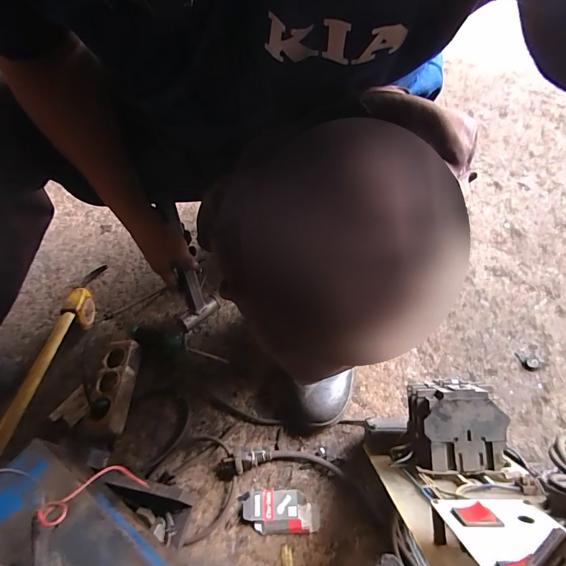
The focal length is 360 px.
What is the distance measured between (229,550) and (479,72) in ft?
4.662

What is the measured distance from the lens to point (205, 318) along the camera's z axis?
706mm

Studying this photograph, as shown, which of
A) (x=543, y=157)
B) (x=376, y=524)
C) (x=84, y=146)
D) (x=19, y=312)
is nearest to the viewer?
(x=84, y=146)

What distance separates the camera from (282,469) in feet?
1.814

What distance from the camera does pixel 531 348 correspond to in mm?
641

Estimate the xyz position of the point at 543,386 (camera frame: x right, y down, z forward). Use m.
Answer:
(0.438, 0.174, 0.600)

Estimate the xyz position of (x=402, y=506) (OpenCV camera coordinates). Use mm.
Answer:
(129, 241, 384)

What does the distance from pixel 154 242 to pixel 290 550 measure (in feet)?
1.569

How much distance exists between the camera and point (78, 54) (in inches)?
15.65

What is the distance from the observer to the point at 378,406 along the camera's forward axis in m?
0.601

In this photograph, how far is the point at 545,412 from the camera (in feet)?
1.897

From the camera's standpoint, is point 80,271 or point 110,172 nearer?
point 110,172

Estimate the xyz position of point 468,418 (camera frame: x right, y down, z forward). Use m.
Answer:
(0.224, 0.163, 0.430)

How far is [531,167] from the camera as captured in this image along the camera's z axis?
2.983 feet

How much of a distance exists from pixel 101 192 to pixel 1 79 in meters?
0.168

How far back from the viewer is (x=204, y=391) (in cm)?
62.8

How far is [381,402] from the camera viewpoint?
1.982ft

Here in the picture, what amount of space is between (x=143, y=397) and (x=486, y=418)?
531mm

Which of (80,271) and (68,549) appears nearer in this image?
(68,549)

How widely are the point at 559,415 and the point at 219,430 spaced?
555mm

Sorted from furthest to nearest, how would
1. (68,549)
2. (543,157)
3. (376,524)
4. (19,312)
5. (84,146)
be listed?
(543,157), (19,312), (376,524), (84,146), (68,549)

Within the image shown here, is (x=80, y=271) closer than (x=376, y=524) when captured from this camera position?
No

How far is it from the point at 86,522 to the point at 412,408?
39.0 cm
